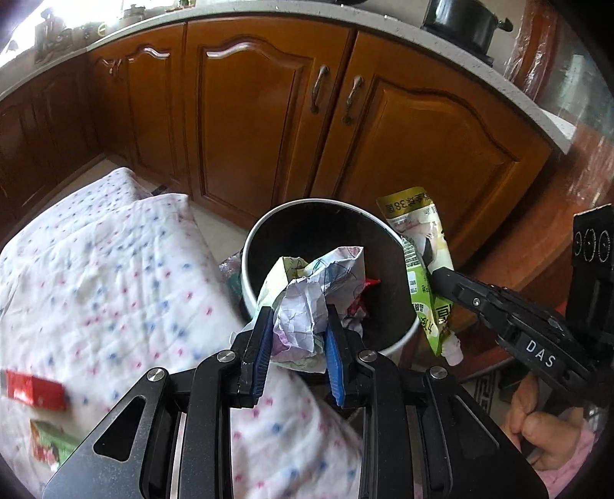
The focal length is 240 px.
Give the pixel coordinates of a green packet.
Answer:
[50, 445]

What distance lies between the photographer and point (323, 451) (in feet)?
0.471

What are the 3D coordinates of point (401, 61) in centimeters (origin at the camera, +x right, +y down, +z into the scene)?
(19.1, -34.3, 28.9)

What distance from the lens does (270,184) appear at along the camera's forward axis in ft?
2.108

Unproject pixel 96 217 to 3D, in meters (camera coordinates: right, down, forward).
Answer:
(-0.358, -0.061, 0.311)

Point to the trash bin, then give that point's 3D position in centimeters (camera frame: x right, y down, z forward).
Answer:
[250,246], at (-4.4, -0.6, 22.8)

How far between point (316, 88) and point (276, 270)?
0.425m

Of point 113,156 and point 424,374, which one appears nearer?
point 424,374

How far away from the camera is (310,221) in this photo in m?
0.305

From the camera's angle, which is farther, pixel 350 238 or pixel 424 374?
pixel 350 238

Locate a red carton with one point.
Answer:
(35, 388)

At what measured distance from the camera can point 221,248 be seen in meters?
0.834

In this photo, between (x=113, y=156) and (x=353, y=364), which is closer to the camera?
(x=353, y=364)

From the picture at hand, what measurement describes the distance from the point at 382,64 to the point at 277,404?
52.1 cm

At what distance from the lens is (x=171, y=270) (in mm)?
223

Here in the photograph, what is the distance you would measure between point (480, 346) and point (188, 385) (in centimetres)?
57.5

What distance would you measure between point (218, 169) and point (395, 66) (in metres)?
0.588

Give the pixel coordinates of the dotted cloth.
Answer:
[96, 269]

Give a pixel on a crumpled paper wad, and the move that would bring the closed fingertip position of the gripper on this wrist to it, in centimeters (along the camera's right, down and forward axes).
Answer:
(307, 296), offset (0.6, -1.6, -2.8)

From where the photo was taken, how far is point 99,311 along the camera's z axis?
0.176 m

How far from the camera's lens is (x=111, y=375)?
0.474ft

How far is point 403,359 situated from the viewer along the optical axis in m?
0.658
